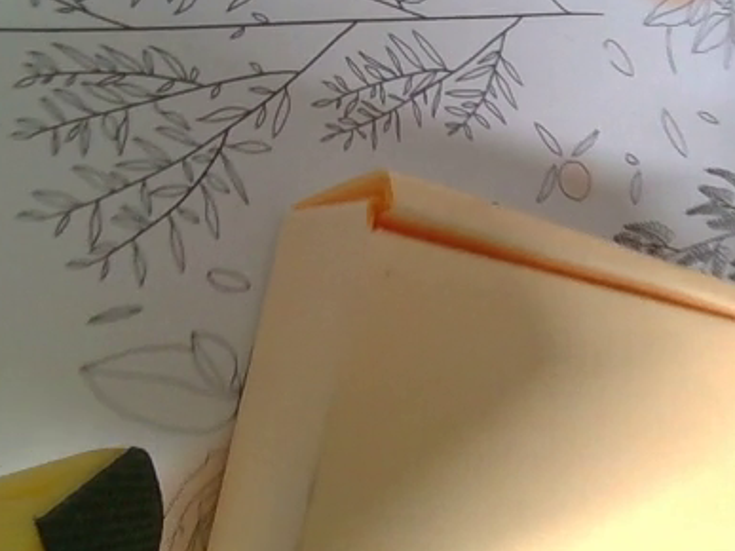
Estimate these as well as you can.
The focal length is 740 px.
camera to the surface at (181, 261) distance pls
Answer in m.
0.133
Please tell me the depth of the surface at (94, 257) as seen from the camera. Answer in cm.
12.7
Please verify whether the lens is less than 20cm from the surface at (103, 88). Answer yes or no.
yes
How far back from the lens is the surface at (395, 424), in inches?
4.1
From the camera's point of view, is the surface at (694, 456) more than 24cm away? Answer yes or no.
no
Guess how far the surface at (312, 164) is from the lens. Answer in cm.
14.1
